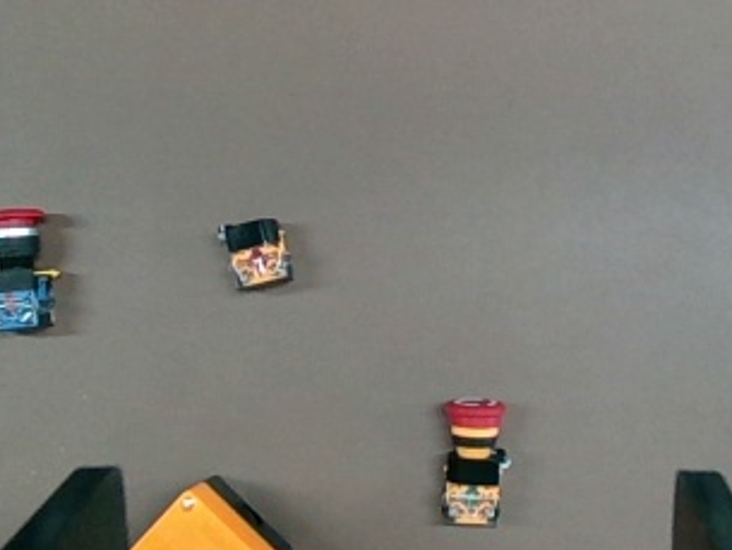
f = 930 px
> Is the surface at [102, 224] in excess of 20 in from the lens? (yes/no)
Yes.
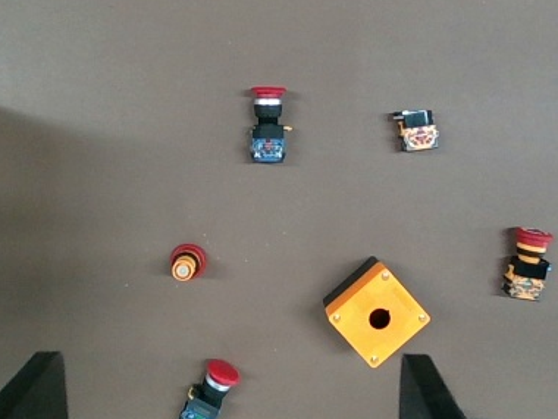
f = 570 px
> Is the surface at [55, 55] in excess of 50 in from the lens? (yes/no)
No.
